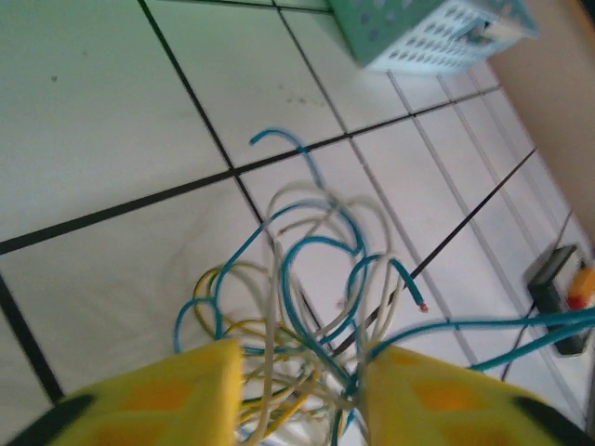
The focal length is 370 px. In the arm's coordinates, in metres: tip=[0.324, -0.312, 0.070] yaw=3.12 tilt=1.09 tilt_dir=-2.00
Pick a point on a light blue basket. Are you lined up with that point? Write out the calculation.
Light blue basket: pixel (416, 36)
Spot straight below the gripper: (203, 376)
Offset right in the picture ~ 0.107 m
Offset up in the picture ~ 0.224 m
Picture right, in the arm's axes = (cos(yaw), sin(yaw)) = (cos(3.12), sin(3.12)) = (-1.000, 0.022)
Picture up, in the arm's axes = (-sin(yaw), cos(yaw)) = (-0.022, -1.000)
Move = offset right * picture right + offset up * picture up = 0.107 * (-1.000, 0.022) + 0.224 * (-0.022, -1.000) = (-0.112, -0.222) m
Goal = tip + move = (0.324, -0.312) + (-0.112, -0.222) = (0.212, -0.534) m
Length of the move = sqrt((-0.112)**2 + (-0.222)**2) = 0.249 m
Lined up (within 0.02 m)? 0.249 >= 0.02, so no
